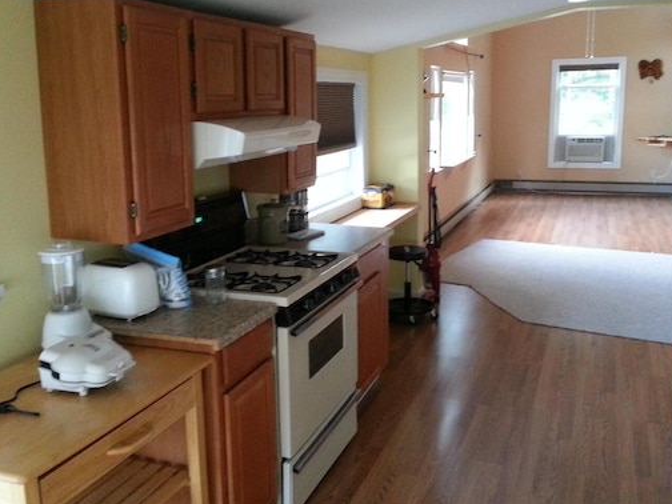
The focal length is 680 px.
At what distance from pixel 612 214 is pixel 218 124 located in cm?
770

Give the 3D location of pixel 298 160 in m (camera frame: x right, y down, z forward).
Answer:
(-0.19, -0.47, 3.48)

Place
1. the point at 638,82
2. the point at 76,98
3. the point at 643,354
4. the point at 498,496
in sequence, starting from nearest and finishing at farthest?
the point at 76,98 < the point at 498,496 < the point at 643,354 < the point at 638,82

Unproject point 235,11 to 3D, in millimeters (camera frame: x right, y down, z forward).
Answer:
(-448, -1072, 3010)

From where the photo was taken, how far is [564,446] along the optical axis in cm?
324

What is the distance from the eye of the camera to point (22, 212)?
2.27 m

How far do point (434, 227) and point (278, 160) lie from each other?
3.02 metres

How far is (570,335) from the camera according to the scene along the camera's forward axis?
4693 mm

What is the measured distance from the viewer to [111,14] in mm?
2117

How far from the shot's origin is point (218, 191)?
3417 millimetres

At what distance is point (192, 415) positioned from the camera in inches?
85.6

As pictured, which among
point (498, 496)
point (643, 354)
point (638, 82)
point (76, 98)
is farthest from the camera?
point (638, 82)

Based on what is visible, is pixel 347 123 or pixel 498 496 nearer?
pixel 498 496

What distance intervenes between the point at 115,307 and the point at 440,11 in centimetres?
263

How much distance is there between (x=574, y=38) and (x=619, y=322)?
6.61 metres

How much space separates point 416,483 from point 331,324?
781mm

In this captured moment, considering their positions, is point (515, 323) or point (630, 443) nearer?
point (630, 443)

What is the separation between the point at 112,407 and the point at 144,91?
1.03 m

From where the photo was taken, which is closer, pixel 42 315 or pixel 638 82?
pixel 42 315

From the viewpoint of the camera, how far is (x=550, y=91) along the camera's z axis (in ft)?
34.4

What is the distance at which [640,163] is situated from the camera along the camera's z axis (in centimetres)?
1018

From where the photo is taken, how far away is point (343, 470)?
3088mm

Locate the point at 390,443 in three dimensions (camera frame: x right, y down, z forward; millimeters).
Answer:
(262, 923, 3303)
